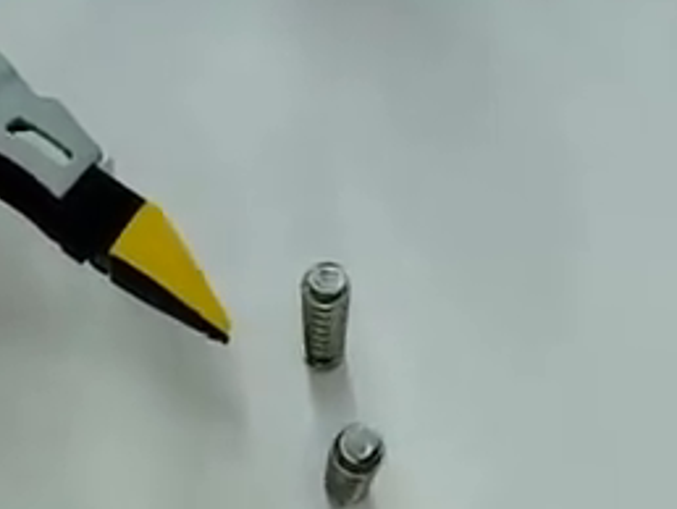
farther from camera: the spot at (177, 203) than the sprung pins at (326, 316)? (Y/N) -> Y
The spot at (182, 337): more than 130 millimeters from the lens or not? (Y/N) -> Y
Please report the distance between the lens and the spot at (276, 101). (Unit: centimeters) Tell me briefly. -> The spot at (276, 101) has a depth from the camera of 30.5 centimeters.
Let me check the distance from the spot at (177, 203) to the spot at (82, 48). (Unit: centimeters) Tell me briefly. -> The 3D distance between the spot at (177, 203) and the spot at (82, 48) comes to 17.7 centimeters.
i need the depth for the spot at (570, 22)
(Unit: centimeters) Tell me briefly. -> The spot at (570, 22) is at a depth of 39.4 centimeters.
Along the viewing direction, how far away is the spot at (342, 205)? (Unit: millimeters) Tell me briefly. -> The spot at (342, 205) has a depth from the camera of 263 millimeters.
